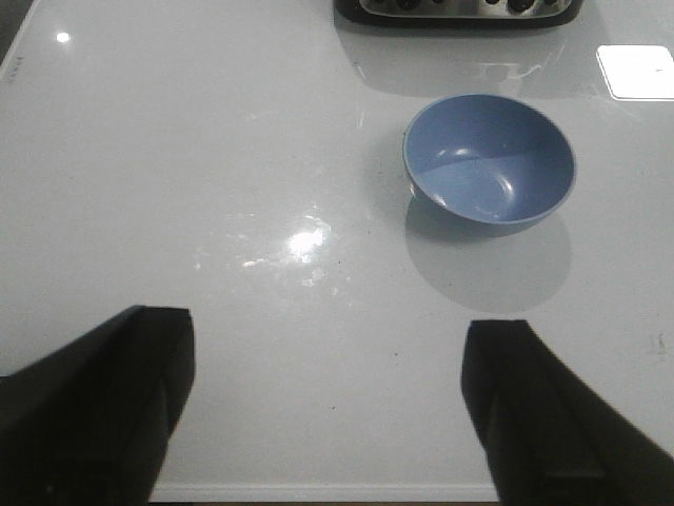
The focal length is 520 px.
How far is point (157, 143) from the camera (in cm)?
48.3
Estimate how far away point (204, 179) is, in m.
0.46
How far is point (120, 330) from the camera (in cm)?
9.8
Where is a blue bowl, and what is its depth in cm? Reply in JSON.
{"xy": [488, 160], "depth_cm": 46.5}
